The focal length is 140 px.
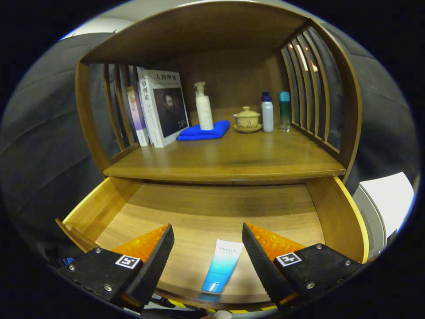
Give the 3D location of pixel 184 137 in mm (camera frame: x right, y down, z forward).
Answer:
(-85, -74, 425)

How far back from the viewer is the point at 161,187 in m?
0.39

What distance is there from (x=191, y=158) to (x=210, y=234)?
179 millimetres

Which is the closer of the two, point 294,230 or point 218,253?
point 218,253

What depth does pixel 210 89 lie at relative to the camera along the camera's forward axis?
18.87 inches

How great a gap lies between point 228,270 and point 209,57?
0.68 m

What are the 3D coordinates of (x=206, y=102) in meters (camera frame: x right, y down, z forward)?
(-0.016, -0.201, 0.412)

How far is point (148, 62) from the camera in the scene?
1.309 ft

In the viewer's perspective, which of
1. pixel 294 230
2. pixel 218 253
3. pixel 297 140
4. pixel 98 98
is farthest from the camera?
pixel 98 98

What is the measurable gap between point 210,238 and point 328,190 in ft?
0.81

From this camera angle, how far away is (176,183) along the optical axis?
41.2cm

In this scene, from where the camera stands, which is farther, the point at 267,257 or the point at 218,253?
the point at 218,253

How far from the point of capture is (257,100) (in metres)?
0.47

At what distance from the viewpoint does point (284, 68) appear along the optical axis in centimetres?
37.6

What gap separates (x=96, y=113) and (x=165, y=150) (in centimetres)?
73.4

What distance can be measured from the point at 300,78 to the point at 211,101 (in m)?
0.33

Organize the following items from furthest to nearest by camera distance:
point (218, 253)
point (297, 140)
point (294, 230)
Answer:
point (297, 140), point (294, 230), point (218, 253)

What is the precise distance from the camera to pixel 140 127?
0.41 m

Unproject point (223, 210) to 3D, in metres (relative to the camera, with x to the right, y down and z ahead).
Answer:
(0.025, 0.126, 0.298)

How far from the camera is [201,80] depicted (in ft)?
1.52

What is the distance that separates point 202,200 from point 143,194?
0.570 ft

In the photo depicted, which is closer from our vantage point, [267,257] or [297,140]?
[267,257]

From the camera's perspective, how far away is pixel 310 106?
0.964 ft
